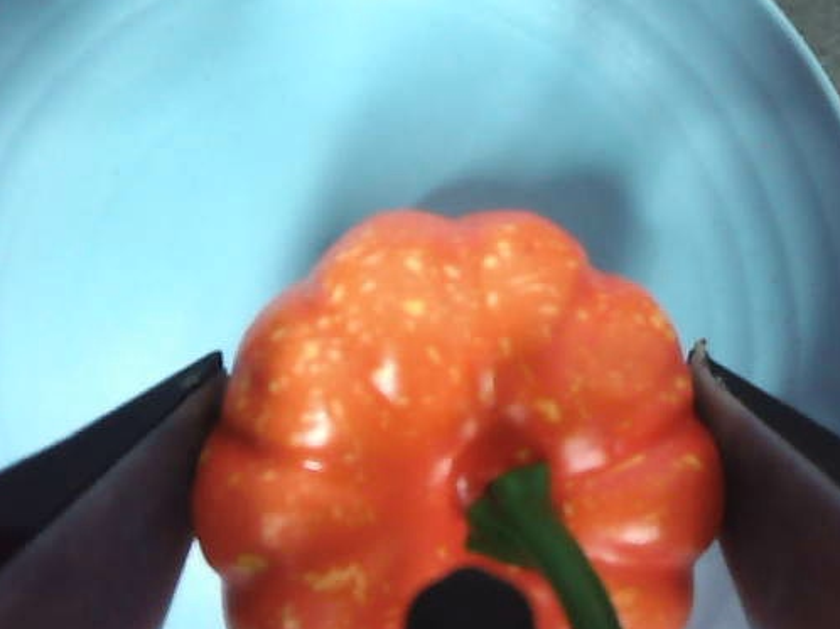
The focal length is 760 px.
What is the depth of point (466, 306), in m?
0.104
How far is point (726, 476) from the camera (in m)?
0.114
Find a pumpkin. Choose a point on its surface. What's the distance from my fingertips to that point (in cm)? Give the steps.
Where the fingertips would meet: at (456, 373), depth ≈ 13.4 cm
Pumpkin: at (461, 451), depth ≈ 9.8 cm
Forward = object depth - fingertip depth = 9.8 - 13.4 = -3.6 cm
Right of the fingertips ≈ 0.1 cm
Down from the fingertips ≈ 0.3 cm
Distance = sqrt(forward^2 + right^2 + down^2) = sqrt((-3.6)^2 + 0.1^2 + 0.3^2) = 3.6 cm
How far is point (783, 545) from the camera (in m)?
0.100
